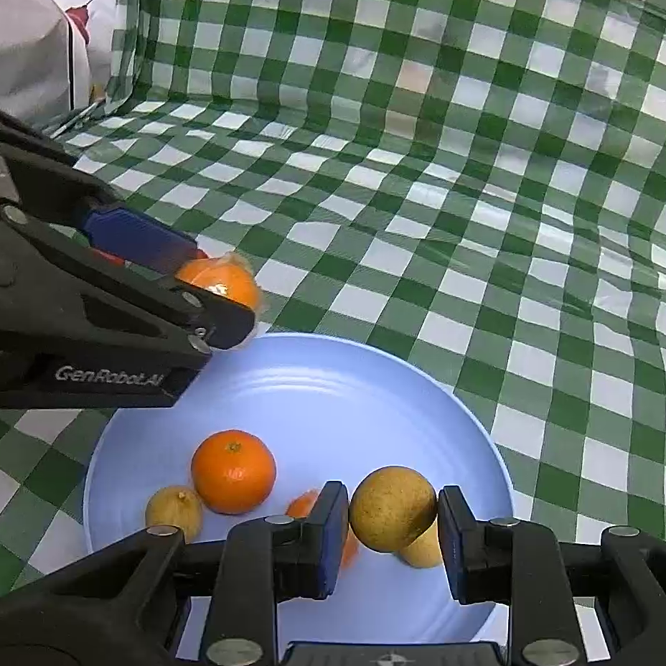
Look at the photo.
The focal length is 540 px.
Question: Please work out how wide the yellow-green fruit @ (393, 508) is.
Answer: It measures about 2.5 cm.

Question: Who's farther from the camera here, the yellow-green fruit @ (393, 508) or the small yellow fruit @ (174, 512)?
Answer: The small yellow fruit is farther.

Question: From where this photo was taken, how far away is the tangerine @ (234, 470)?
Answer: Close to 22.3 cm.

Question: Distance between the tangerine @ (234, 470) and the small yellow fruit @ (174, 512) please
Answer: Straight line: 3.3 cm.

